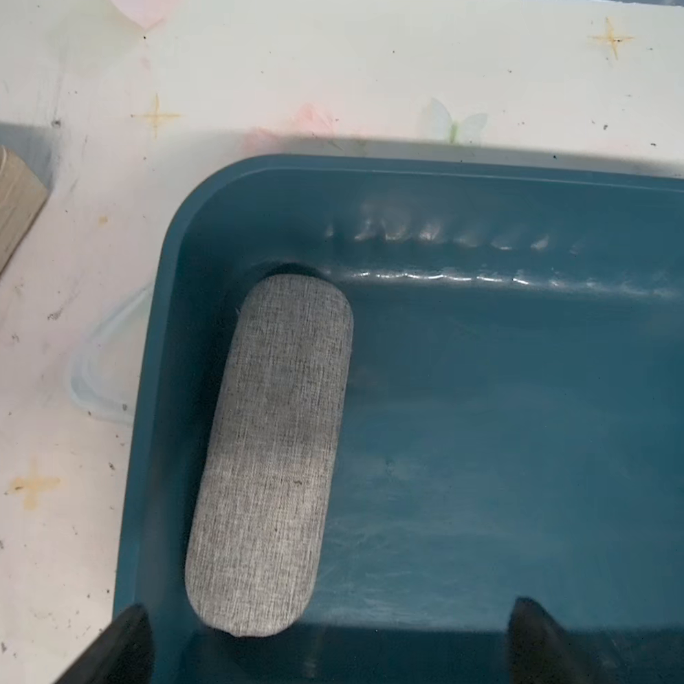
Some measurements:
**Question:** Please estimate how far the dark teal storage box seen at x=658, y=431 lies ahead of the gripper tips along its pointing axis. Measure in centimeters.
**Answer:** 14.5

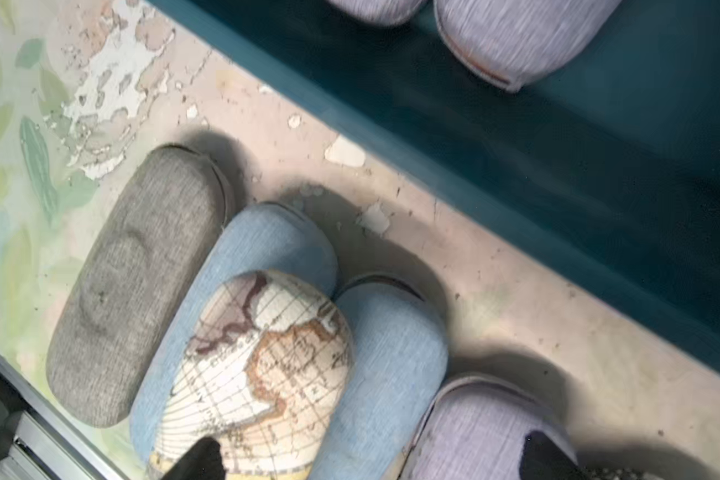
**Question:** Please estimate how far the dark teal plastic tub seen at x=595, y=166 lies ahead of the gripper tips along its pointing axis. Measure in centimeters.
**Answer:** 8.6

